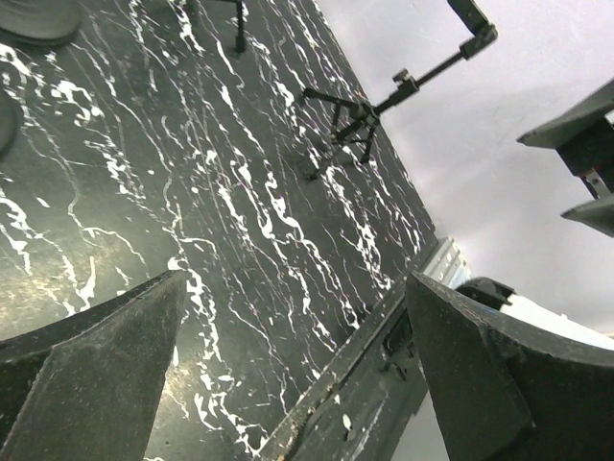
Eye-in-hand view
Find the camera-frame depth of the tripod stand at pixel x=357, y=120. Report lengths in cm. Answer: approximately 55.6 cm
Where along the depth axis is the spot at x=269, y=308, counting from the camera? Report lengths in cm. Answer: approximately 42.3 cm
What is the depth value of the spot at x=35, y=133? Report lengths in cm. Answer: approximately 31.2 cm
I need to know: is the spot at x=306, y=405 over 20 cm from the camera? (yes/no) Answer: yes
